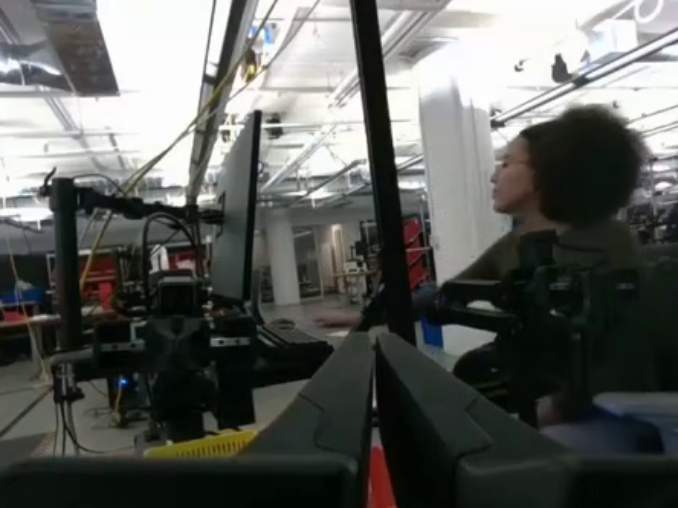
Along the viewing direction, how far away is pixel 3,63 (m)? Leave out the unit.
3.119
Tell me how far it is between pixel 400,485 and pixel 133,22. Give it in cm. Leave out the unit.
361.5
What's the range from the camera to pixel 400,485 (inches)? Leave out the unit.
3.2
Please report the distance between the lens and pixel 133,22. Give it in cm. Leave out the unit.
310.0
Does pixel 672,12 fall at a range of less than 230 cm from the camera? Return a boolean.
false
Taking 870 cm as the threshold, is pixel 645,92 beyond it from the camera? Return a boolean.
false
